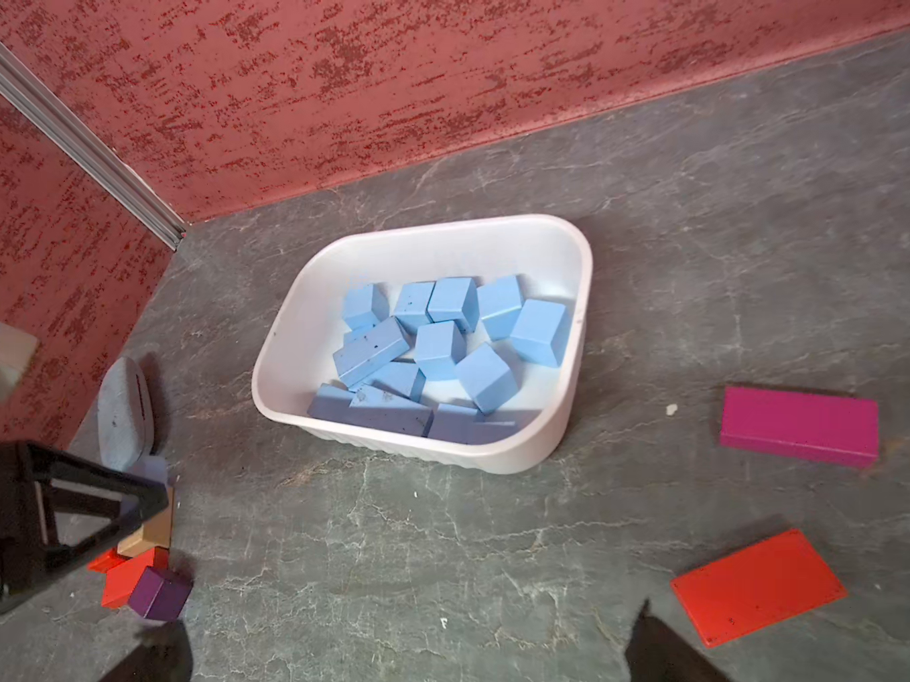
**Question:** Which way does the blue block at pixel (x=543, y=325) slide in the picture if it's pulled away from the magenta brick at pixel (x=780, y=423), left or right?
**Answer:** Left

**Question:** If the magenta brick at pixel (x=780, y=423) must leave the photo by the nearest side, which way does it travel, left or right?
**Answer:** Right

